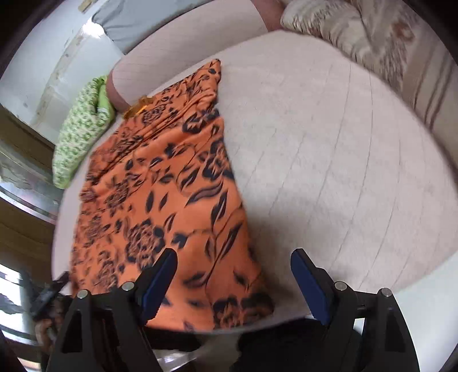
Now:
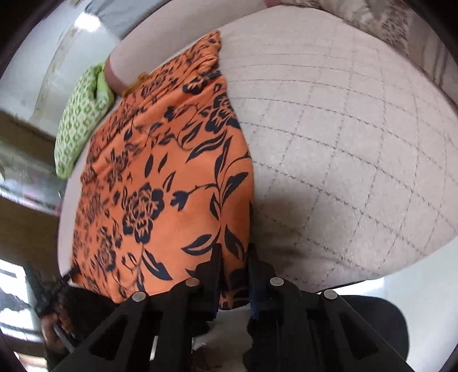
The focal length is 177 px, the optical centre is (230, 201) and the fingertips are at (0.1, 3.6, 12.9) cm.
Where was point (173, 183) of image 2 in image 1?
[173, 224]
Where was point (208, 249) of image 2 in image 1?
[203, 284]
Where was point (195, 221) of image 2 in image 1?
[193, 260]
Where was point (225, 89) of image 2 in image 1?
[222, 132]
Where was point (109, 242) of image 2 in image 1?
[111, 267]
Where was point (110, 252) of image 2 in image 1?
[113, 276]
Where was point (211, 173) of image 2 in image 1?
[208, 220]
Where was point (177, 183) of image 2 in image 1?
[177, 225]
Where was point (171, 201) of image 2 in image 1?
[172, 240]
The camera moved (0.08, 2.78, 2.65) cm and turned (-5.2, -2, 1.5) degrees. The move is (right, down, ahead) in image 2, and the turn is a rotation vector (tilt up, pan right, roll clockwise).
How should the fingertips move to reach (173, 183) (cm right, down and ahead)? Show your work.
Match in image 1: (173, 224)
Lens distortion: too large to triangulate
Estimated depth ≈ 16.4 cm
Right of the camera ≈ -5.5 cm
Down from the camera ≈ -1.7 cm
Offset = (right, down, depth) - fingertips = (-5.5, -1.7, 16.4) - (0.1, 3.6, 12.9) = (-5.6, -5.3, 3.5) cm
Between the fingers? no
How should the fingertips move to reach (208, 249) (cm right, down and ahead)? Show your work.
Match in image 1: (203, 284)
Lens distortion: too large to triangulate
Estimated depth ≈ 12.3 cm
Right of the camera ≈ -1.6 cm
Down from the camera ≈ 3.5 cm
Offset = (right, down, depth) - fingertips = (-1.6, 3.5, 12.3) - (0.1, 3.6, 12.9) = (-1.7, -0.1, -0.6) cm
Between the fingers? yes
